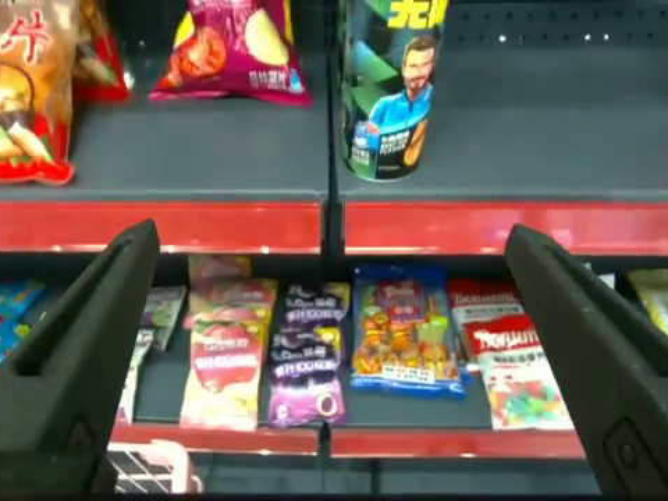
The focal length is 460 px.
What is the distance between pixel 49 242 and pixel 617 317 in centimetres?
39.6

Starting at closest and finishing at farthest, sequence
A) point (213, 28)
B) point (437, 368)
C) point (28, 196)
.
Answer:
point (28, 196) → point (213, 28) → point (437, 368)

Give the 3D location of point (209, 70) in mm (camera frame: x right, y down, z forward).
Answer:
(-124, -177, 444)

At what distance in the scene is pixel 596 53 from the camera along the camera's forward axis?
0.57m

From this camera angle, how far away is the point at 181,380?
2.277 feet

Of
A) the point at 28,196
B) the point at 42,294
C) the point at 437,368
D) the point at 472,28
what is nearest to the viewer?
the point at 28,196

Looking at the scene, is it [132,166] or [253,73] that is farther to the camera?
[253,73]

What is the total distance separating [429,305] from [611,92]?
1.286 feet

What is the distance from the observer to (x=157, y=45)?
0.55 metres

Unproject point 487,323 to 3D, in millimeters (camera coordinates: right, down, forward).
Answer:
(240, 117, 738)

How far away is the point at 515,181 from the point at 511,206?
27mm

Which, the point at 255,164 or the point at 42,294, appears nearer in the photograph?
the point at 255,164

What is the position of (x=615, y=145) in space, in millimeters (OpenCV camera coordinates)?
(243, -91, 415)

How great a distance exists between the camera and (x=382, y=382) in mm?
669

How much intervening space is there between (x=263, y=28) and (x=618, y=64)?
405 millimetres

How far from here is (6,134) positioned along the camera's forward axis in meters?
0.35

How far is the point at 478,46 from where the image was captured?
1.886 feet

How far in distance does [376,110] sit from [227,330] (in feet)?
1.59

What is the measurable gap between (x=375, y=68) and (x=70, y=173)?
252mm

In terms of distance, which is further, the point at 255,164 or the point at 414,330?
the point at 414,330

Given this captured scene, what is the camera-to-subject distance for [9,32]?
0.37 m

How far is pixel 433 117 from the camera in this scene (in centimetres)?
44.9

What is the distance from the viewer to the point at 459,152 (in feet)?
1.32
